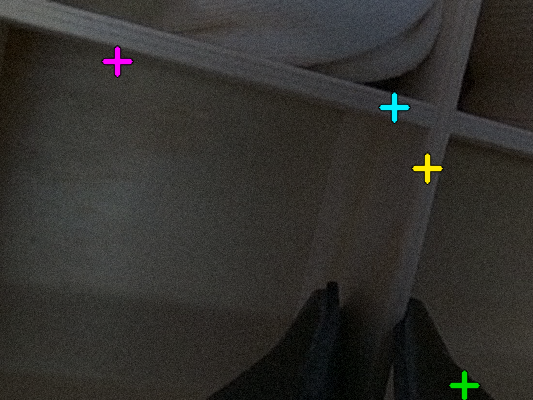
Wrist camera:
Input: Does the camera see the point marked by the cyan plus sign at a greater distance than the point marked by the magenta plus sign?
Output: no
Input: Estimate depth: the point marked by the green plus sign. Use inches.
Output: 3.7
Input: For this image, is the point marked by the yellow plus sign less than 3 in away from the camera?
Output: no
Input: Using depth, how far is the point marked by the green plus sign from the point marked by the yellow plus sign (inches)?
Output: 1.8
